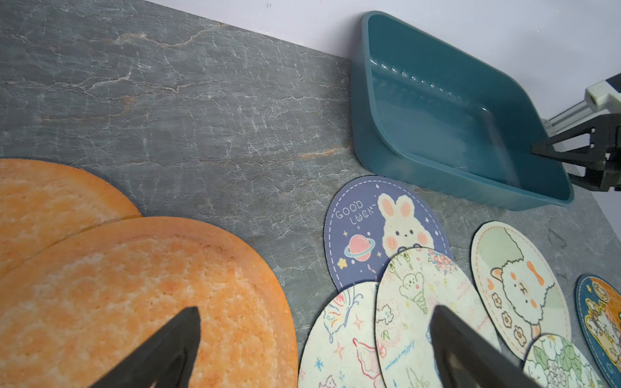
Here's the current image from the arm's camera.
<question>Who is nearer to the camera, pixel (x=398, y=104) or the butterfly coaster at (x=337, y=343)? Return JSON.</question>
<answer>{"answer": "butterfly coaster at (x=337, y=343)"}</answer>
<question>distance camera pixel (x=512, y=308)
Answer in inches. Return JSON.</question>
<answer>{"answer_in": 12.2}</answer>
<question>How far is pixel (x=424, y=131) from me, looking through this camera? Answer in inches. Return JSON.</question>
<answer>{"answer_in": 15.4}</answer>
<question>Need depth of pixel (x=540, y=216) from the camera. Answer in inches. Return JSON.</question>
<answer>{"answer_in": 16.4}</answer>
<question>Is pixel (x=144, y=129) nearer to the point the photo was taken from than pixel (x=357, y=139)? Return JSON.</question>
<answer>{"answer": true}</answer>
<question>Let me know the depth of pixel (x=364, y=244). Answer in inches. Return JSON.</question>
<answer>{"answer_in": 10.5}</answer>
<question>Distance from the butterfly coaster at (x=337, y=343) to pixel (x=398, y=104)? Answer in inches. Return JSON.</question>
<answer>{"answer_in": 13.7}</answer>
